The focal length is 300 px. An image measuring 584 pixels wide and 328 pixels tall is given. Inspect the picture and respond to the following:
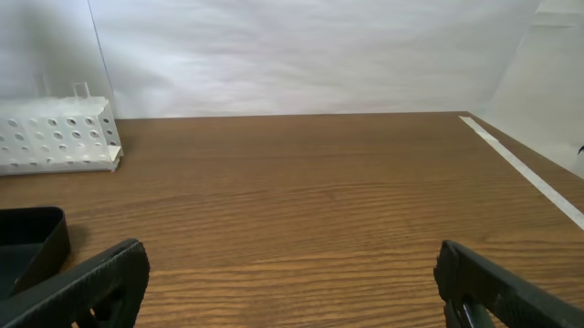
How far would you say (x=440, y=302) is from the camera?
281mm

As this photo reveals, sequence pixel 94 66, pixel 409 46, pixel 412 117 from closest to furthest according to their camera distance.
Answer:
pixel 94 66, pixel 409 46, pixel 412 117

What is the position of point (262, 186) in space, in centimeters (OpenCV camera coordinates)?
(-4.2, 2.7, 41.9)

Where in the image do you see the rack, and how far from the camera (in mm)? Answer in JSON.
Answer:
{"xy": [55, 137], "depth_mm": 391}

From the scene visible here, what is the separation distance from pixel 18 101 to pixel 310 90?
46.9cm

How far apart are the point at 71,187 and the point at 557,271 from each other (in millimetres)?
591

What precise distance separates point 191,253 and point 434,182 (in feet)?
1.17

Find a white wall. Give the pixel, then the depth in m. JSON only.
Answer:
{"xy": [301, 55], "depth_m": 0.575}

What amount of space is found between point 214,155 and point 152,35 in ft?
0.79

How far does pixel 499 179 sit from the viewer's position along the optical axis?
0.47 metres

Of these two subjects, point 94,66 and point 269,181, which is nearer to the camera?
point 269,181

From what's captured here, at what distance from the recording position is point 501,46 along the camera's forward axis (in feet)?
2.09

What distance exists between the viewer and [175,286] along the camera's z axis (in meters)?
0.28

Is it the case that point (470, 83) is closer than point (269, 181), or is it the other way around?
point (269, 181)

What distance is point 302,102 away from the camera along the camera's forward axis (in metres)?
0.63

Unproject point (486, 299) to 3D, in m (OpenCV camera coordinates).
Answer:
(0.045, 0.031, 0.069)

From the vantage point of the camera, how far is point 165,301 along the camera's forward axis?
266mm

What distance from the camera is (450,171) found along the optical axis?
48.1cm

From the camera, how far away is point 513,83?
674 mm
